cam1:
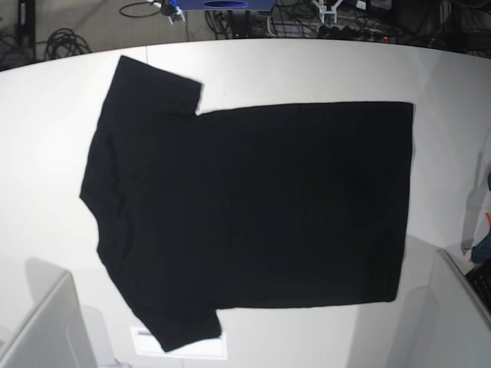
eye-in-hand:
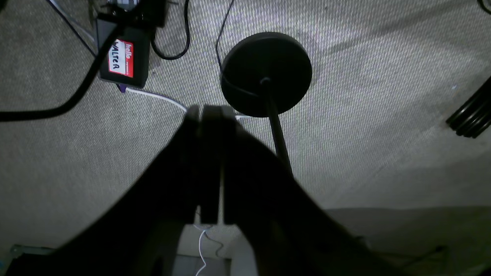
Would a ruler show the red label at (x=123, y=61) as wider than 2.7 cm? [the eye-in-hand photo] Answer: yes
